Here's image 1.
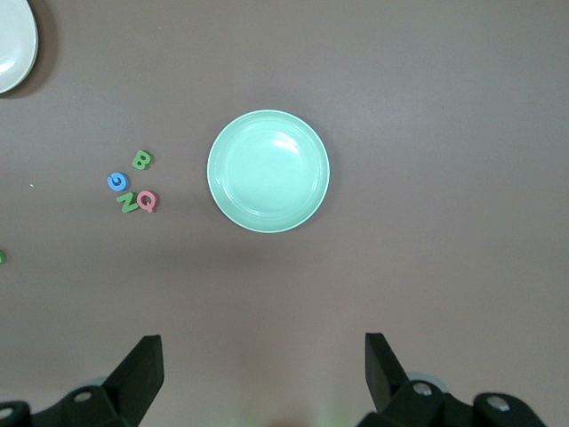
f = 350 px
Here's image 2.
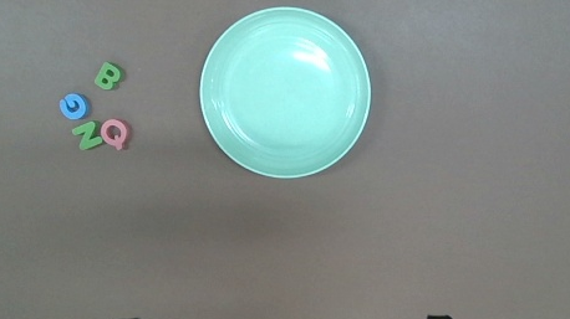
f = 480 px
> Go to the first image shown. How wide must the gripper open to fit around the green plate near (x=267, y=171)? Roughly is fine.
Approximately 20 cm
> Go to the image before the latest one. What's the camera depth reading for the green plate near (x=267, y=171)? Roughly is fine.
Approximately 58 cm
